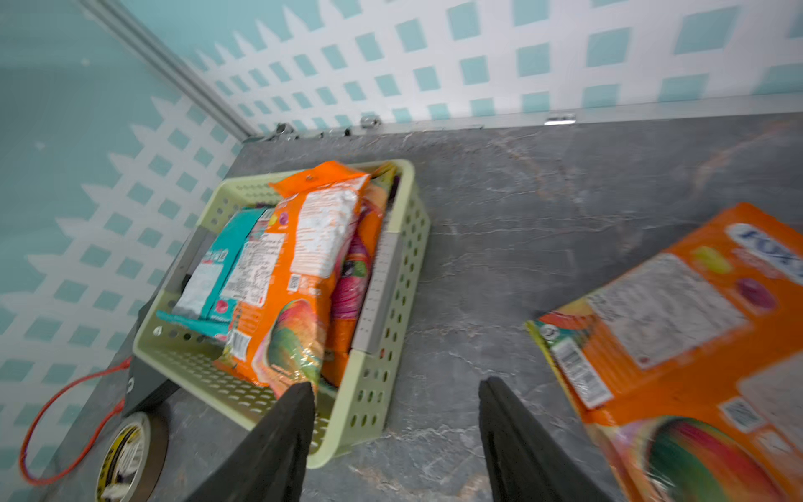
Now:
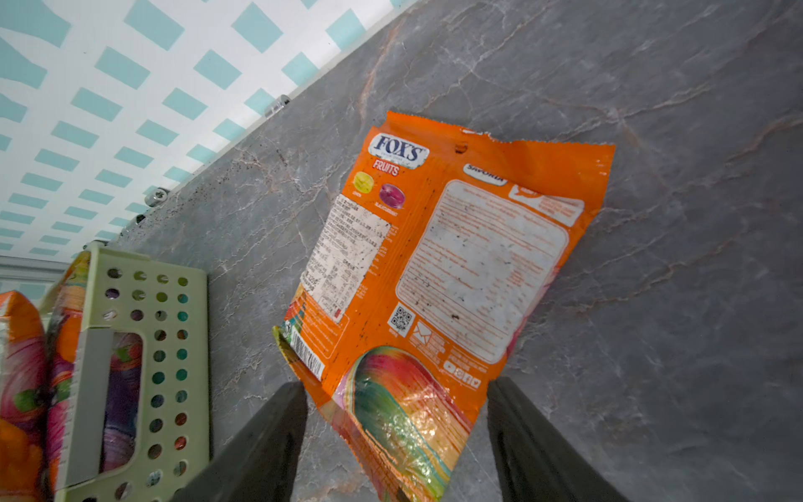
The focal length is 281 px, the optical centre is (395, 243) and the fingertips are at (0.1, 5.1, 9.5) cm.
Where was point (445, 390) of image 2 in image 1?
out of view
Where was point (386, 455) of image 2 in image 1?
out of view
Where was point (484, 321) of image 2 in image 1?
out of view
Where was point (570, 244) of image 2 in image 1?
out of view
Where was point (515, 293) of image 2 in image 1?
out of view
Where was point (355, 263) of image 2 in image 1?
[682, 329]
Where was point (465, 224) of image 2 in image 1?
out of view
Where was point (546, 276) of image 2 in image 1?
out of view
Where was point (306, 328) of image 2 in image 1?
[591, 349]
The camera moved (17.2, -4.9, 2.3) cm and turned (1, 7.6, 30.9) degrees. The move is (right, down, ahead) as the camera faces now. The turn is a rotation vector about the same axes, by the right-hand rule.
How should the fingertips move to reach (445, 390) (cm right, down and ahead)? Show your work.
Match in image 1: out of view, so can't triangulate
Depth ≈ 12.4 cm
Right of the camera ≈ 2.2 cm
Down from the camera ≈ 6.1 cm
From the fingertips = (right, down, depth) - fingertips = (2.2, 6.1, 12.4) - (0.1, 5.1, 9.5) = (2.1, 1.0, 2.9) cm
Between the fingers? no
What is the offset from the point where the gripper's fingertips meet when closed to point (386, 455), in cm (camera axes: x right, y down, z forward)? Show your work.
Match in image 1: out of view, so can't triangulate
Depth ≈ 13.5 cm
Right of the camera ≈ -0.4 cm
Down from the camera ≈ 9.5 cm
From the fingertips = (right, down, depth) - fingertips = (-0.4, 9.5, 13.5) - (0.1, 5.1, 9.5) = (-0.5, 4.4, 4.0) cm
Between the fingers? no
